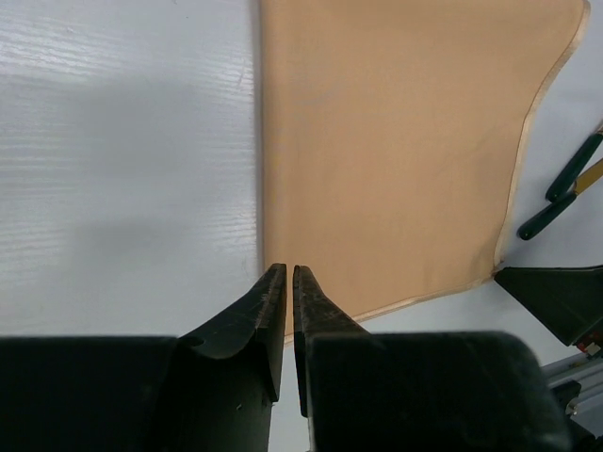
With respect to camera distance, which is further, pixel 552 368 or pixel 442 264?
pixel 552 368

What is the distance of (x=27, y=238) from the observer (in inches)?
7.19

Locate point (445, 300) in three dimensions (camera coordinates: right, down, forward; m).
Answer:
(0.133, 0.066, 0.348)

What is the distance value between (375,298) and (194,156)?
181mm

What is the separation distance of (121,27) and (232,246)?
129mm

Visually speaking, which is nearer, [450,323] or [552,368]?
[450,323]

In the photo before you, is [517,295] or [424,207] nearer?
[424,207]

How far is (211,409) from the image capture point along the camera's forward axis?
0.04 m

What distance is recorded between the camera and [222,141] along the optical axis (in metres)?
0.21

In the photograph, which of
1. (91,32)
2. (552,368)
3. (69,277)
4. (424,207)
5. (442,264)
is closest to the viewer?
(91,32)

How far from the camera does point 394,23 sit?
0.762ft

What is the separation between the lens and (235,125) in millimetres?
211

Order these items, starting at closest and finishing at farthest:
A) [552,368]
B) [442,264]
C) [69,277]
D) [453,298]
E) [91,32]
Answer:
1. [91,32]
2. [69,277]
3. [442,264]
4. [453,298]
5. [552,368]

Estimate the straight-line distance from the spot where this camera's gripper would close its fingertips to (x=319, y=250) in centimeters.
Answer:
11.1

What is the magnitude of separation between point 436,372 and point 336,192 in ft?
0.73

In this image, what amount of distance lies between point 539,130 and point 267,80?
0.26 meters

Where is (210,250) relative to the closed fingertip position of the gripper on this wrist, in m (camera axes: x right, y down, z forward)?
(-0.052, -0.004, 0.078)

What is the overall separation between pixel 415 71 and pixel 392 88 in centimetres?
2.2

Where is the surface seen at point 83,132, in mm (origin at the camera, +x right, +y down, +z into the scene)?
(-108, -49, 179)

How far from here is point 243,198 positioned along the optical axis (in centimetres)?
22.7

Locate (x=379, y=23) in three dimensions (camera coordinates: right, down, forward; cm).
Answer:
(4.7, -13.0, 22.8)

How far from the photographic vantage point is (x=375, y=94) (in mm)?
241

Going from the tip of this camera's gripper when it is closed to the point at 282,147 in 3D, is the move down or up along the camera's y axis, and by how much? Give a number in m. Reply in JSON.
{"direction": "up", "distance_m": 0.067}

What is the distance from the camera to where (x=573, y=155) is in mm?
366

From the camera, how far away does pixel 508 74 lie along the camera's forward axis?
0.29 metres

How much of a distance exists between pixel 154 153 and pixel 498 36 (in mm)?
262

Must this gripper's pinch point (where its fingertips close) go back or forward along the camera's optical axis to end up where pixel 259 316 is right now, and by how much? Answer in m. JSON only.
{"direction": "back", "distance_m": 0.058}
